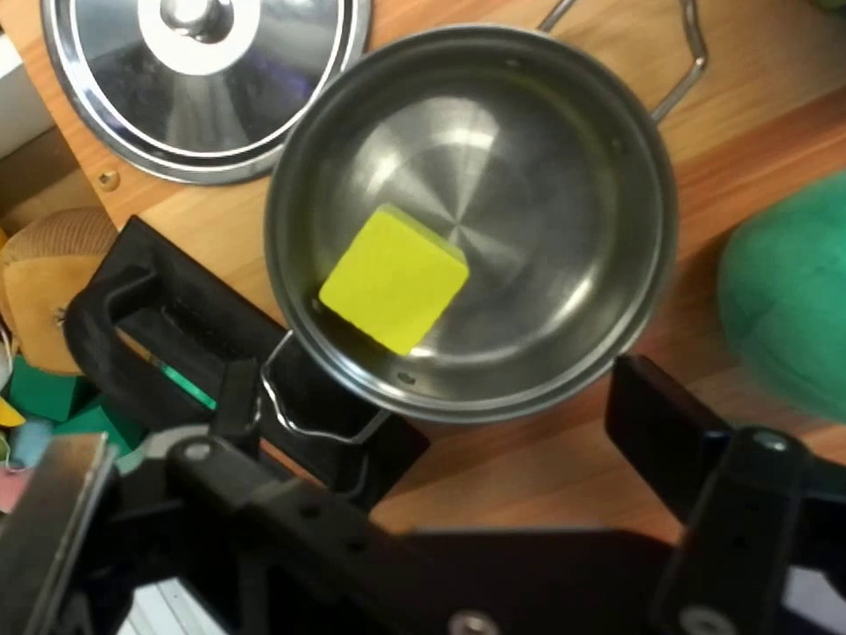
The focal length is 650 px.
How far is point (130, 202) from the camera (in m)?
0.22
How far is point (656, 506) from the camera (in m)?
0.23
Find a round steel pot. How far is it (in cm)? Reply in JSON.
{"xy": [547, 220], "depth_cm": 20.1}
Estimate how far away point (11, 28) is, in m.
0.21
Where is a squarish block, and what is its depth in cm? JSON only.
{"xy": [396, 282], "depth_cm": 19.0}
